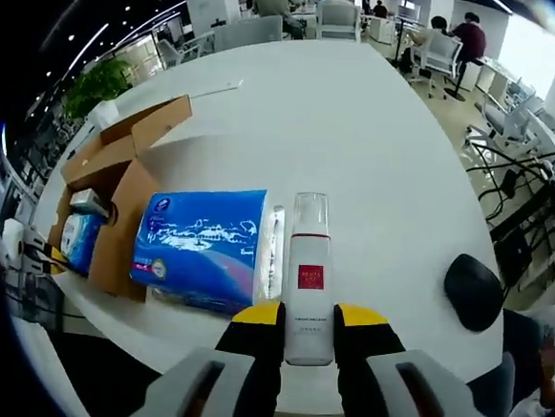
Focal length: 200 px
| depth of the white bottle located at (309, 277) | 10.4 cm |
| est. distance the white bottle located at (309, 277) to the blue tissue pack located at (202, 247) | 9.0 cm |
| depth of the spot at pixel (442, 168) | 22.8 cm |
